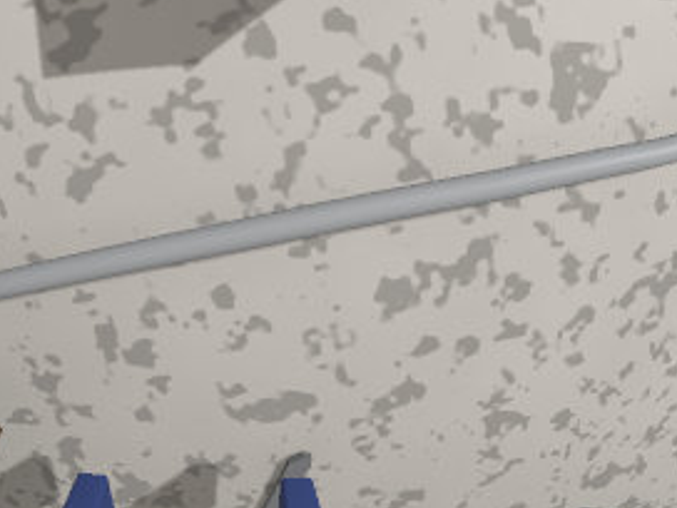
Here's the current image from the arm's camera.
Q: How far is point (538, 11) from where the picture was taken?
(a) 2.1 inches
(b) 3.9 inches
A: (b) 3.9 inches
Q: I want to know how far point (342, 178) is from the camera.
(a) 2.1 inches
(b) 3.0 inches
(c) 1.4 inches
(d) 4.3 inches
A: (d) 4.3 inches
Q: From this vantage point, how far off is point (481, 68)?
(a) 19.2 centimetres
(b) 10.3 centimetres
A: (b) 10.3 centimetres
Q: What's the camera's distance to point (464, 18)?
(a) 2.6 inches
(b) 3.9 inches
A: (b) 3.9 inches
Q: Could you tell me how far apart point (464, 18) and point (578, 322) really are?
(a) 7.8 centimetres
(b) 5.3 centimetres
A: (a) 7.8 centimetres
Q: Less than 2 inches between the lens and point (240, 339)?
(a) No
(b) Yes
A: (a) No
